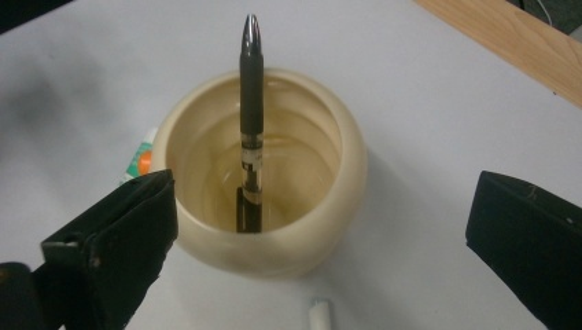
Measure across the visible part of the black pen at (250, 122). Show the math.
Real size: about 1.1 cm
Opposite edges: (241, 122), (263, 123)
Size in pixels = sqrt((263 - 241)^2 + (123 - 122)^2) = 22 px
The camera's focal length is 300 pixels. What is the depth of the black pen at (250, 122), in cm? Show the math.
Depth = focal length * real size / size in pixels = 300 * 1.1 / 22 = 15.0 cm
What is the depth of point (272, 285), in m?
0.198
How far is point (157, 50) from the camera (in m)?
0.290
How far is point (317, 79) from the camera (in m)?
0.265
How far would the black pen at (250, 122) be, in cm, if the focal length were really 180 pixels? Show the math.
Depth = focal length * real size / size in pixels = 180 * 1.1 / 22 = 9.0 cm
